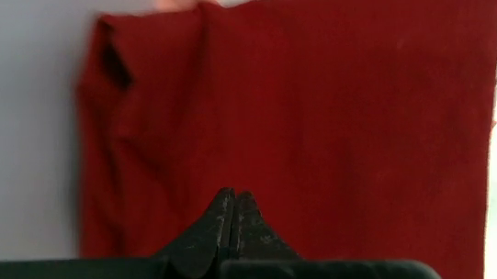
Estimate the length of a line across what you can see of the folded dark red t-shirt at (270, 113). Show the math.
Physical size ~ 23.3 cm
Opposite edges: (77, 102), (492, 126)
Size in pixels = sqrt((492 - 77)**2 + (126 - 102)**2) = 416 px
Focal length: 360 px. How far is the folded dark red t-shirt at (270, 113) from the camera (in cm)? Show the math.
Distance from the camera = focal length * physical size / size in pixels = 360 * 23.3 / 416 = 20.2 cm
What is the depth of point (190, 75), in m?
0.218
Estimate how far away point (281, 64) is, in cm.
21.2
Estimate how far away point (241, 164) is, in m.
0.218
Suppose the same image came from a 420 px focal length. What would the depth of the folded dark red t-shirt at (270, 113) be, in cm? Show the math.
Distance from the camera = focal length * physical size / size in pixels = 420 * 23.3 / 416 = 23.5 cm
